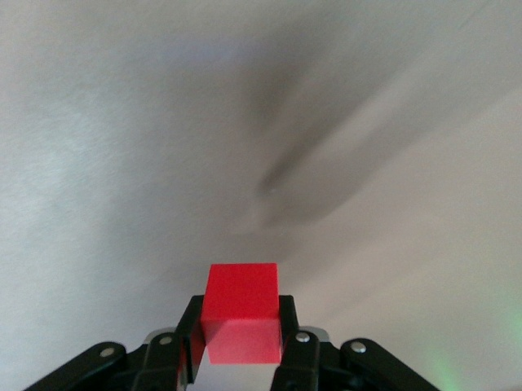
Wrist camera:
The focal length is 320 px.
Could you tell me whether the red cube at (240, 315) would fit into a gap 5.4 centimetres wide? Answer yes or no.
Yes.

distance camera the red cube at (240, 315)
That's 13.8 centimetres.

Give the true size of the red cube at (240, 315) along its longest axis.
around 4.7 centimetres

